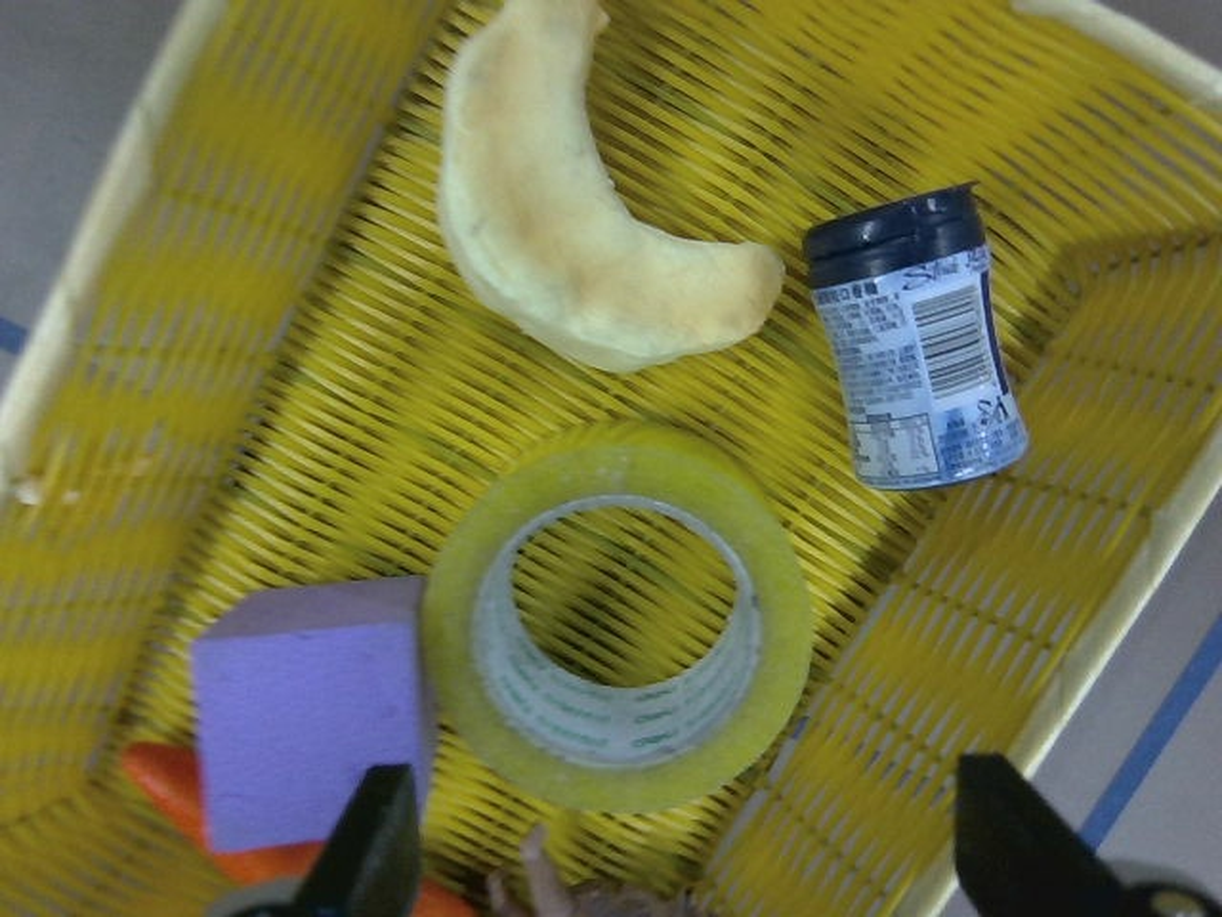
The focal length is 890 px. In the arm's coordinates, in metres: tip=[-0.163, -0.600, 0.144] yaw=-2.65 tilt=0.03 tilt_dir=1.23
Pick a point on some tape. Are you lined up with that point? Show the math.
Tape: pixel (583, 744)
Where the gripper would land: (662, 583)
Offset right in the picture ~ -0.025 m
Offset up in the picture ~ -0.036 m
Picture right, in the arm's axes = (cos(yaw), sin(yaw)) = (cos(-2.65), sin(-2.65)) = (-0.882, -0.472)
Picture up, in the arm's axes = (-sin(yaw), cos(yaw)) = (0.472, -0.882)
Move = offset right * picture right + offset up * picture up = -0.025 * (-0.882, -0.472) + (-0.036) * (0.472, -0.882) = (0.005, 0.044) m
Goal = tip + move = (-0.163, -0.600) + (0.005, 0.044) = (-0.158, -0.556) m
Distance to move = sqrt(0.005**2 + 0.044**2) = 0.044 m
Lined up (within 0.02 m)? 0.044 >= 0.02, so no
